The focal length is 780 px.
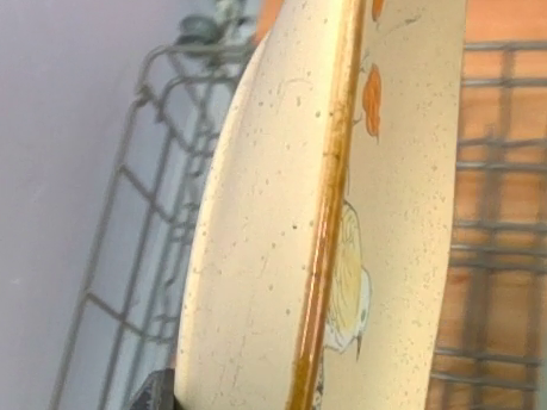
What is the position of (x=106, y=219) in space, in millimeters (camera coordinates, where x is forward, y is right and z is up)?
(475, -103, -10)

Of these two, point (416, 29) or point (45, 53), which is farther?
point (45, 53)

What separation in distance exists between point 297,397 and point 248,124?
42mm

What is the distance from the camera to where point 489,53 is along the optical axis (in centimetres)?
56.0

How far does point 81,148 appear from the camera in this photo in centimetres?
49.9

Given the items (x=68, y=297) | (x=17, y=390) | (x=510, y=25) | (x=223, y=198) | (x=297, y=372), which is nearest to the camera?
(x=297, y=372)

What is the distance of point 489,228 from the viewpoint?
500mm

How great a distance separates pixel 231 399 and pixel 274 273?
1.9 cm

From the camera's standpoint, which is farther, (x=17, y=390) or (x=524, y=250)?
(x=524, y=250)

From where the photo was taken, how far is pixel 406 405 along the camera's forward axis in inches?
7.06

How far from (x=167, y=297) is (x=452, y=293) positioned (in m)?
0.19

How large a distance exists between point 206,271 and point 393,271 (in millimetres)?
68

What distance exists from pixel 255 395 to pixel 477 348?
1.286ft

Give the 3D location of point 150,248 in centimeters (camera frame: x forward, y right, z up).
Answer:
(54.3, -8.7, -3.1)

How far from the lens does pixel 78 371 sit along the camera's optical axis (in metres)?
0.48

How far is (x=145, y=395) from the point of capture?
0.12 metres

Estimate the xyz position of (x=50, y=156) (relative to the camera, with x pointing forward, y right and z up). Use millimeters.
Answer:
(470, -136, 29)

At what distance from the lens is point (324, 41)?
0.357 feet

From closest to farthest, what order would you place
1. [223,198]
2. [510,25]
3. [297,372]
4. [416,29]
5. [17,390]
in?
[297,372]
[223,198]
[416,29]
[17,390]
[510,25]

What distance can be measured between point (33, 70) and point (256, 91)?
0.36 metres

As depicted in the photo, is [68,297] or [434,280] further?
[68,297]

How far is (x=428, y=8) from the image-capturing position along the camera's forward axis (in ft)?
0.59

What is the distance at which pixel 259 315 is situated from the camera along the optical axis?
10.7 cm
